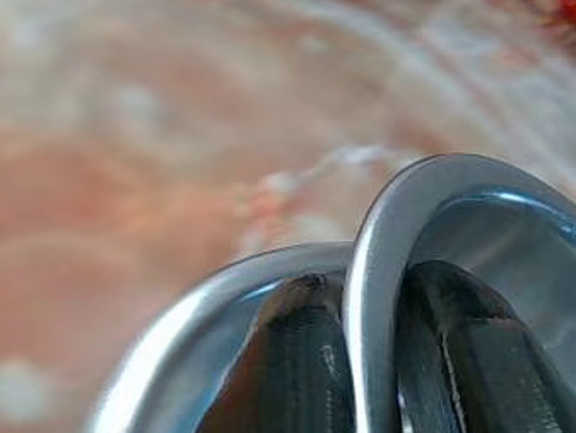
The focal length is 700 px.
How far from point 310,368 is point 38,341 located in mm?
112

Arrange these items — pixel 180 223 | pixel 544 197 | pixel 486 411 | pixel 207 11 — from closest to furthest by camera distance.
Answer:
pixel 486 411 → pixel 544 197 → pixel 180 223 → pixel 207 11

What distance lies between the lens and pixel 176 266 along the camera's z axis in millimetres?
203

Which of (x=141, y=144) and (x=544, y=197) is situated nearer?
(x=544, y=197)

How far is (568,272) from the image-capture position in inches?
6.11

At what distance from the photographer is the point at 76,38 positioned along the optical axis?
0.905 feet

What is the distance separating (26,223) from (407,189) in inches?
4.80

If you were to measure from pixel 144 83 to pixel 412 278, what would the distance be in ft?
0.67

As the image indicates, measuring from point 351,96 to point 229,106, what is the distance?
87mm

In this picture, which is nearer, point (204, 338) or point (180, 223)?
point (204, 338)

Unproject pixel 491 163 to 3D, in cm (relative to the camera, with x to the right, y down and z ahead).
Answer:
(4.0, -1.0, 13.4)

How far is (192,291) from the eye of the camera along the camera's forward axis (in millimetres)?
177

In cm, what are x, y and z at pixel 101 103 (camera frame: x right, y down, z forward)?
(-6.5, -3.9, 25.0)

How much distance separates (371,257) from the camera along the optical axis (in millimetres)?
93

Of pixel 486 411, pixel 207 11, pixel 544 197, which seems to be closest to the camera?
pixel 486 411

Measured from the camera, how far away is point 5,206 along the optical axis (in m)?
0.19

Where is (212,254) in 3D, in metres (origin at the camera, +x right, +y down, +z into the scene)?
(-0.023, 0.012, 0.214)

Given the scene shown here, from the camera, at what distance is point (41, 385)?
15.4cm

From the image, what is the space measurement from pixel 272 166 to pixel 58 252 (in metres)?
0.10

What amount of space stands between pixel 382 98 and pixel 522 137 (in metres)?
0.11

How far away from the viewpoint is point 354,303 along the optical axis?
0.280 feet

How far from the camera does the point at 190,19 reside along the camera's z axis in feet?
1.10

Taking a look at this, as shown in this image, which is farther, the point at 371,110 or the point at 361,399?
the point at 371,110
